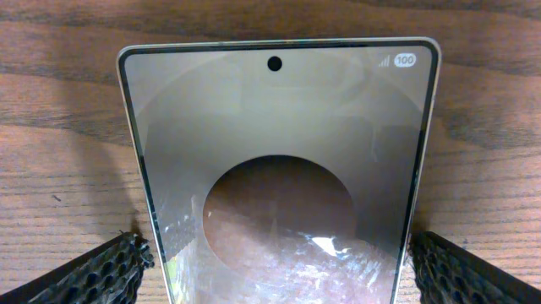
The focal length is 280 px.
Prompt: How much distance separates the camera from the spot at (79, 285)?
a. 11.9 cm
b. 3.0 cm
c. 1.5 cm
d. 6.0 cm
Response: d

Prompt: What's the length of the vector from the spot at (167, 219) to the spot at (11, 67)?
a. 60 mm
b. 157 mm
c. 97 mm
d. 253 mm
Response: a

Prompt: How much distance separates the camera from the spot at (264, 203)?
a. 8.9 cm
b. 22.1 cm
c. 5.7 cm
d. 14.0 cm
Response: a

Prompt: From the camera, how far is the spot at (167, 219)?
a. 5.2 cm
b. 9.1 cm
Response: b

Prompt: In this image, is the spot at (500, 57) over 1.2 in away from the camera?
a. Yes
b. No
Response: a

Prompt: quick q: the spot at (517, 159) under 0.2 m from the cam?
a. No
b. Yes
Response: b

